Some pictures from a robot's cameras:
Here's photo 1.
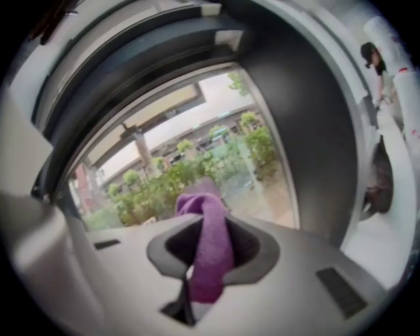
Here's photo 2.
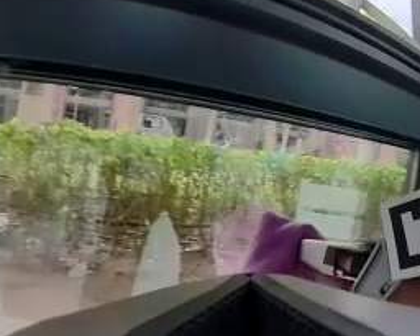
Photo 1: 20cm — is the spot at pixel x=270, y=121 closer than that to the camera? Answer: Yes
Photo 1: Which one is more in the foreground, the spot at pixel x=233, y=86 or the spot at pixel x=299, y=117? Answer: Measured from the camera, the closer of the spot at pixel x=233, y=86 and the spot at pixel x=299, y=117 is the spot at pixel x=299, y=117.
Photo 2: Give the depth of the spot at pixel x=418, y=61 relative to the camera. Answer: The camera is separated from the spot at pixel x=418, y=61 by 24.5cm.
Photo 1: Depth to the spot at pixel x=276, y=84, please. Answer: The photo places the spot at pixel x=276, y=84 at a depth of 10.2cm.
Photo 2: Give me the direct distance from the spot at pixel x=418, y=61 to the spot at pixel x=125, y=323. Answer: Measured point to point, the spot at pixel x=418, y=61 and the spot at pixel x=125, y=323 are 40.2cm apart.
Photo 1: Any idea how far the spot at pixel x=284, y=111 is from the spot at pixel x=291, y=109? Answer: Going straight from the spot at pixel x=284, y=111 to the spot at pixel x=291, y=109 covers 1.2cm.
